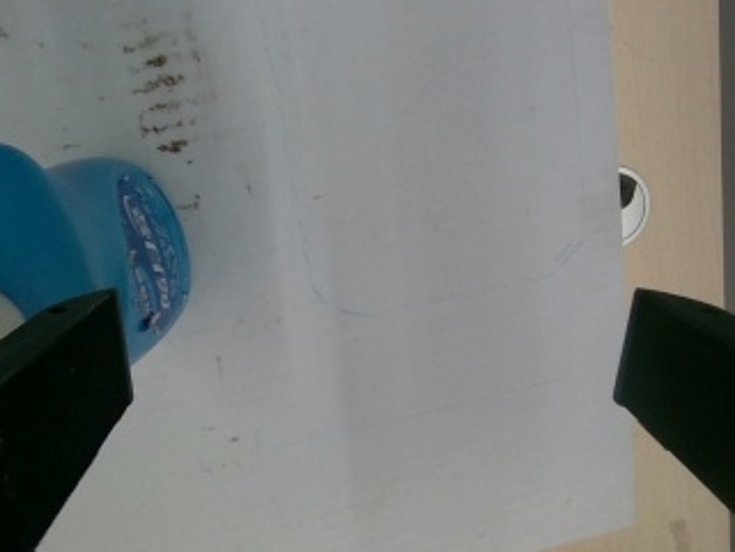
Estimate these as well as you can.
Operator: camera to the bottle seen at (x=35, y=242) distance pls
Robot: Approximately 0.117 m
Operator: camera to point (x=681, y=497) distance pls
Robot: Approximately 0.395 m
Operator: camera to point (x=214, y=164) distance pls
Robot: Approximately 0.274 m
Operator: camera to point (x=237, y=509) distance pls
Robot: Approximately 0.312 m
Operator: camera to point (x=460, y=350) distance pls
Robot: Approximately 0.325 m
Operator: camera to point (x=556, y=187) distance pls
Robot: Approximately 0.319 m
